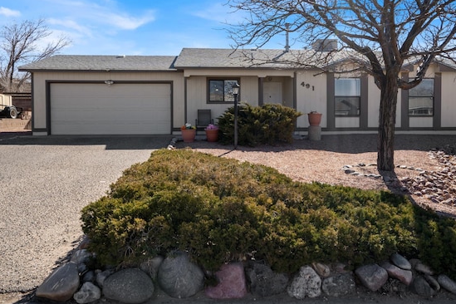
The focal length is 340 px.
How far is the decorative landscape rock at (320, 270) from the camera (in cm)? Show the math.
Endpoints: (313, 262), (327, 277)
True size ≈ 15.8 cm
Size in the image = √((327 − 313)² + (277 − 262)²) = 21 px
Distance = focal length × true size / size in the image = 340 × 15.8 / 21 = 255.8 cm
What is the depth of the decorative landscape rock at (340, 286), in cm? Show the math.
Endpoints: (321, 285), (355, 285)
True size ≈ 26.0 cm
Size in the image = 355 − 321 = 34 px
Distance = focal length × true size / size in the image = 340 × 26.0 / 34 = 260.0 cm
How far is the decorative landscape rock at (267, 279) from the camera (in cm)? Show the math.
Endpoints: (246, 277), (288, 277)
True size ≈ 32.3 cm
Size in the image = 288 − 246 = 42 px
Distance = focal length × true size / size in the image = 340 × 32.3 / 42 = 261.5 cm
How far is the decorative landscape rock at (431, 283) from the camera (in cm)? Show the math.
Endpoints: (426, 274), (439, 291)
True size ≈ 16.9 cm
Size in the image = √((439 − 426)² + (291 − 274)²) = 21 px
Distance = focal length × true size / size in the image = 340 × 16.9 / 21 = 273.6 cm
